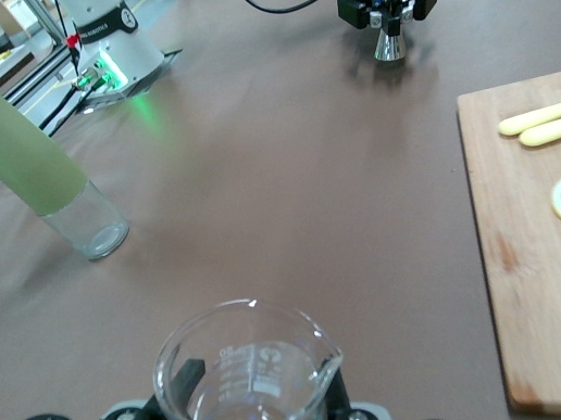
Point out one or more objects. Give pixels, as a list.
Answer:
- beaker (247,385)

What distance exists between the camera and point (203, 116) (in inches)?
28.08

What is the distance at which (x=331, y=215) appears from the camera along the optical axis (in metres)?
0.425

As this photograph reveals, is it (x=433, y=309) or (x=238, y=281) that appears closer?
(x=433, y=309)

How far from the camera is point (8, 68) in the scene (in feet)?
5.649

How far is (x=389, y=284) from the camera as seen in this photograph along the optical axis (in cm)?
34.0

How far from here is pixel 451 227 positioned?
0.355 metres

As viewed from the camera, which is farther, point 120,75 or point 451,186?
point 120,75

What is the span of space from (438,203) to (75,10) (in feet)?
2.762

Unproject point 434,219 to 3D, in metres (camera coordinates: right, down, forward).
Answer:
(0.136, 0.009, 0.368)

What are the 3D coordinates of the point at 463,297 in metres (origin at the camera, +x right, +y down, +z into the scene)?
(0.136, 0.065, 0.305)

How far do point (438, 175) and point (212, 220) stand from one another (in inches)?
10.00

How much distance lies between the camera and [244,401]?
0.150 metres

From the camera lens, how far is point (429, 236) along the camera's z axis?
35.8 cm

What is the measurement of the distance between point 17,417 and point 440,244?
0.423 meters

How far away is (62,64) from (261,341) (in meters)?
1.968

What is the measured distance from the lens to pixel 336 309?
342 millimetres
